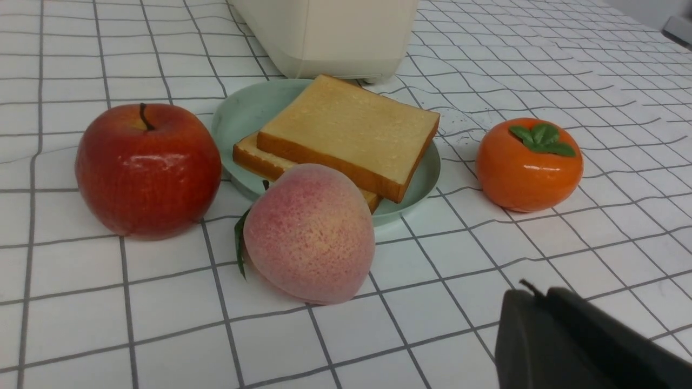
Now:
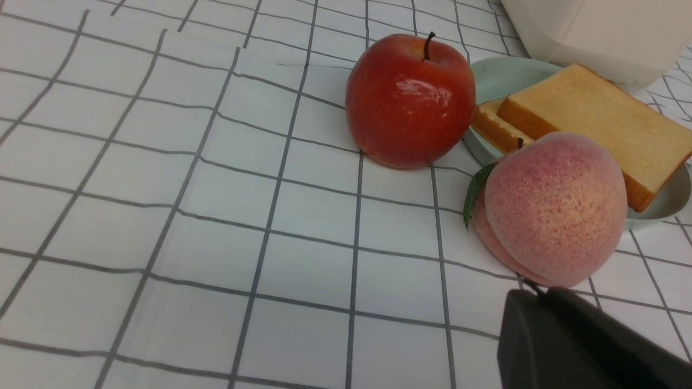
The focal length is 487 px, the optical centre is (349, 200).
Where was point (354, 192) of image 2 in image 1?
[120, 282]
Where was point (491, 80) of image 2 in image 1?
[249, 111]
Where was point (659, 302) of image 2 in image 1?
[435, 276]
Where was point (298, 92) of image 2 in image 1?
[30, 190]
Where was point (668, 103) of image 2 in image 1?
[418, 81]
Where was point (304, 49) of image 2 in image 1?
[34, 135]
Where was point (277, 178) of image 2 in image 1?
[23, 300]
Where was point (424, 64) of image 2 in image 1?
[145, 136]
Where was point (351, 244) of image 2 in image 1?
[126, 342]
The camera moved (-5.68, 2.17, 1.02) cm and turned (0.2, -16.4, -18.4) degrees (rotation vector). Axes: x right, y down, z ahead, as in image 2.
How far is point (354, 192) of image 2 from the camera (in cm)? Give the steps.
In image 1: (120, 282)
Lens distortion: small
Corrected for the turn = (120, 282) rotated by (-0.2, 16.4, 18.4) degrees = (259, 228)
Parallax in x = 259 - 354 = -95 px
Pixels from centre = 259 - 349 = -90 px
Depth = (focal length × move right - pixels from centre × move ahead) / parallax = (487 × (-5.68) - (-90) × 1.02) / (-95) = (-2766.16 - (-91.8)) / (-95) = -2674.36 / (-95) = 28.2 cm
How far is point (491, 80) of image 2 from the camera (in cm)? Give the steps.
In image 1: (249, 111)
Lens distortion: small
Corrected for the turn = (249, 111) rotated by (-0.2, 16.4, 18.4) degrees = (420, 109)
Parallax in x = 420 - 491 = -71 px
Pixels from centre = 420 - 349 = 71 px
Depth = (focal length × move right - pixels from centre × move ahead) / parallax = (487 × (-5.68) - 71 × 1.02) / (-71) = (-2766.16 - 72.42) / (-71) = -2838.58 / (-71) = 40.0 cm
